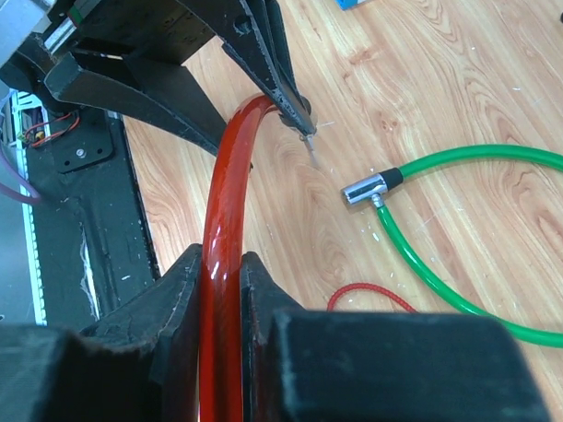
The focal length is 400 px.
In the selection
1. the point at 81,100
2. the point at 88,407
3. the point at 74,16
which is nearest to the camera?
the point at 88,407

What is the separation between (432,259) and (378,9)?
298mm

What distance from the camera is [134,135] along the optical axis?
439 millimetres

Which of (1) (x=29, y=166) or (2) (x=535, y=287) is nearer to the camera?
(2) (x=535, y=287)

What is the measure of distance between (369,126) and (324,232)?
125mm

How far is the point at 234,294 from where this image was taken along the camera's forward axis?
119 mm

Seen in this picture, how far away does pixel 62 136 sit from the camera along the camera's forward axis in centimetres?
43.6

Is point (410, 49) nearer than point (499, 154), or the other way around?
point (499, 154)

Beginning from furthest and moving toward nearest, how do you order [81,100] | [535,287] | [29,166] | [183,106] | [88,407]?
[29,166] → [535,287] → [183,106] → [81,100] → [88,407]

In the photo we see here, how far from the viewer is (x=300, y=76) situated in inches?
17.80

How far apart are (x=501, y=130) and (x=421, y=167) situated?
0.096 metres

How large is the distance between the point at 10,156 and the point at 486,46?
55.6 cm

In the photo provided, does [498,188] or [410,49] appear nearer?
[498,188]

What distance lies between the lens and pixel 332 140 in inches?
16.70

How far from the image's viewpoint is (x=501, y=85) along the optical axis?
1.427ft

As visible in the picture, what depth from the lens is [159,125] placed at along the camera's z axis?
0.200m

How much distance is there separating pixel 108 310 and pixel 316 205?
0.760ft

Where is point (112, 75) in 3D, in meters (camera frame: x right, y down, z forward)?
(-0.074, -0.060, 0.165)

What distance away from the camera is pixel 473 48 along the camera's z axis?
451mm

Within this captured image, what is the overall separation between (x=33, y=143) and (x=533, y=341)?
531 mm

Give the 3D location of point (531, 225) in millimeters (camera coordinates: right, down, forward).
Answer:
(227, 13, 387)

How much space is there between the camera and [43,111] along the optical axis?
45.1cm

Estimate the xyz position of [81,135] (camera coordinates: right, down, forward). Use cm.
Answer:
(-23.2, -8.7, 43.4)
